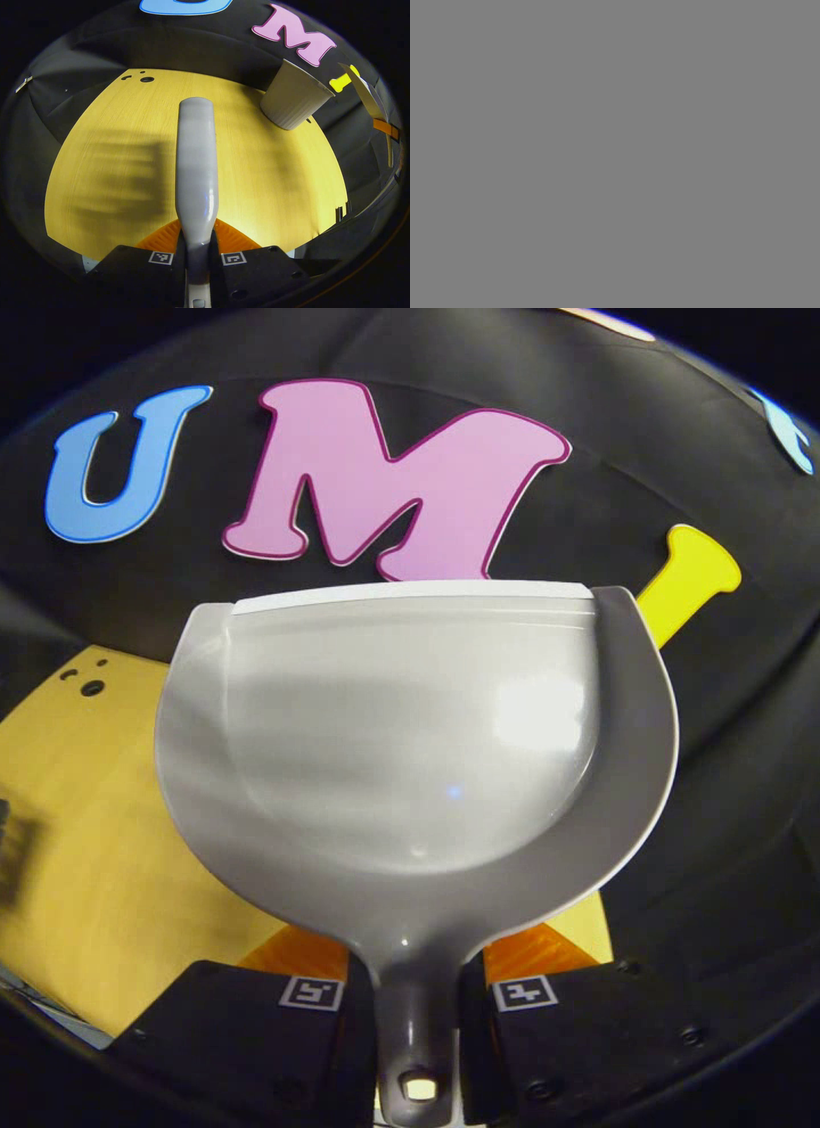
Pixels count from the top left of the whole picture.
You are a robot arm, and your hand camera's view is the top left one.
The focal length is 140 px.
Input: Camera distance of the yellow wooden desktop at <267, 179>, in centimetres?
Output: In this image, the depth of the yellow wooden desktop at <267, 179> is roughly 27.8 cm.
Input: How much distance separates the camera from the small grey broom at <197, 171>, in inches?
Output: Seen from the camera, the small grey broom at <197, 171> lies at a depth of 3.7 in.
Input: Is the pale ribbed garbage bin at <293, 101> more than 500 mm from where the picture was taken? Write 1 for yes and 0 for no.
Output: 0
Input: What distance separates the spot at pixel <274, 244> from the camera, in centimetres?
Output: The distance between the lens and the spot at pixel <274, 244> is 20.2 cm.
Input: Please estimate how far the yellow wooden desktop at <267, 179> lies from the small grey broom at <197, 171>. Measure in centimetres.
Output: The distance separating the yellow wooden desktop at <267, 179> and the small grey broom at <197, 171> is roughly 24.0 cm.
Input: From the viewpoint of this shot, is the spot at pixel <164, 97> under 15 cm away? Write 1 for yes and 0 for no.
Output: 0
